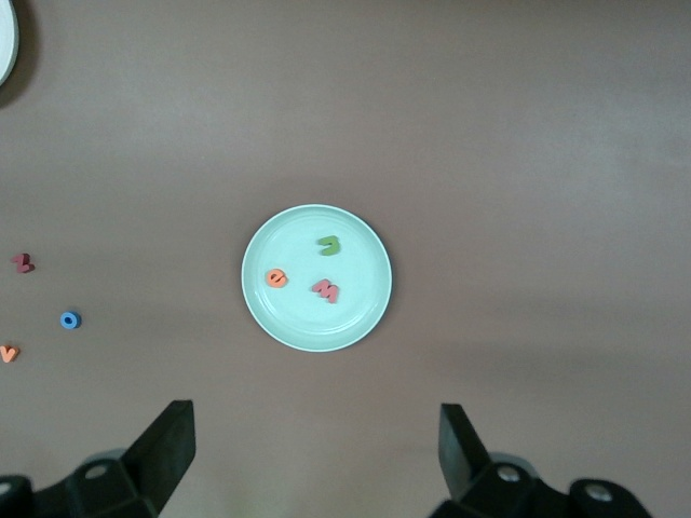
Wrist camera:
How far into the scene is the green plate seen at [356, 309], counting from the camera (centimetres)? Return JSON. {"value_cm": 57.3}
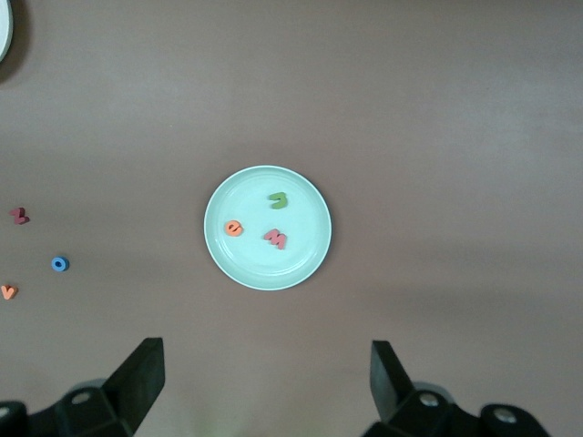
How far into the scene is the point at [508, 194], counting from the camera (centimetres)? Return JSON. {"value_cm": 53.9}
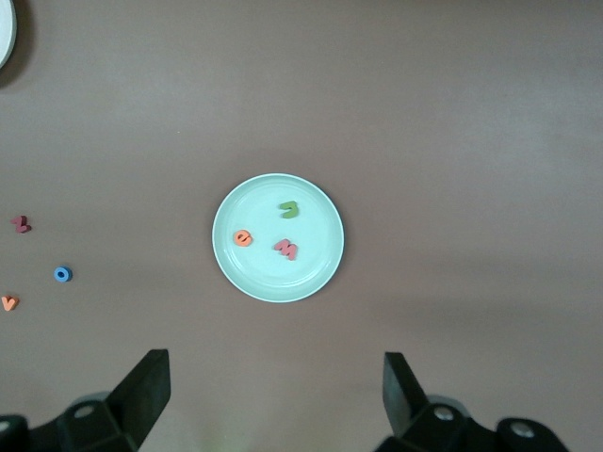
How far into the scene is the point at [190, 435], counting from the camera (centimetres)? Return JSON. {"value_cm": 65.1}
